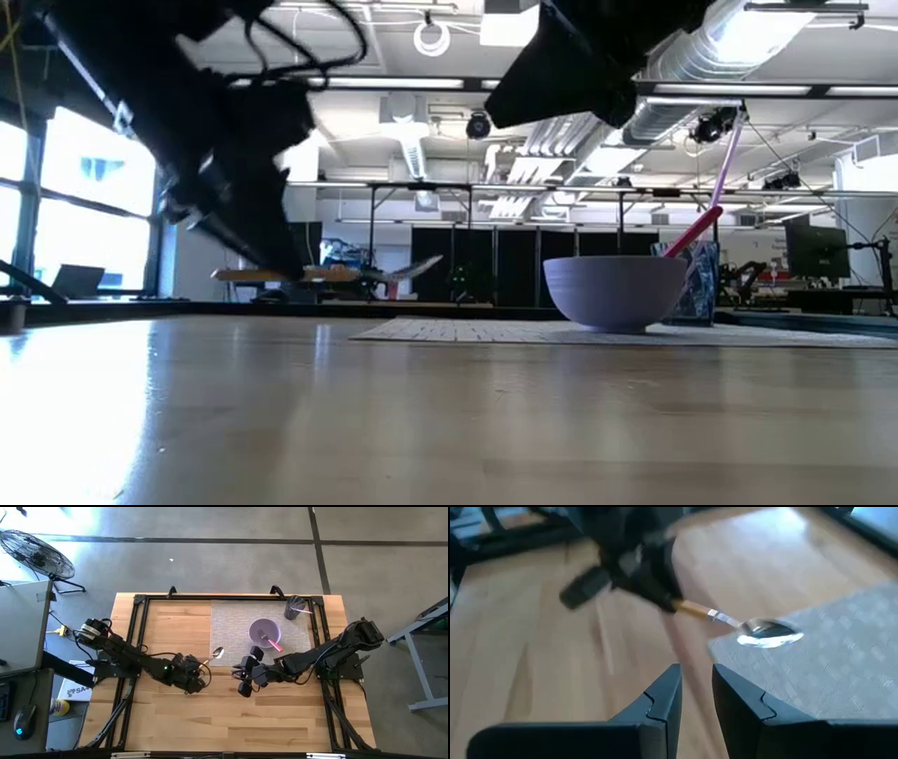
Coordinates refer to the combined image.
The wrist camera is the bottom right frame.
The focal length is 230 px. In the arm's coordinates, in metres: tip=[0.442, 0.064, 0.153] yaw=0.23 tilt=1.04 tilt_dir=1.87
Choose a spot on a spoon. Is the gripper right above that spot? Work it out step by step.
Spoon: at (768, 633)
Where the gripper would land: (705, 747)
Gap right in the picture ~ 0.096 m
Gap up in the picture ~ 0.142 m
Picture right, in the arm's axes = (cos(yaw), sin(yaw)) = (cos(0.23), sin(0.23)) = (0.974, 0.228)
Picture up, in the arm's axes = (-sin(yaw), cos(yaw)) = (-0.228, 0.974)
Move = gap right * picture right + gap up * picture up = 0.096 * (0.974, 0.228) + 0.142 * (-0.228, 0.974) = (0.061, 0.160) m
New position = tip + move = (0.442, 0.064) + (0.061, 0.160) = (0.503, 0.224) m
Distance to move = sqrt(0.061**2 + 0.160**2) = 0.171 m
Lined up (within 0.02 m)? 0.171 >= 0.02, so no
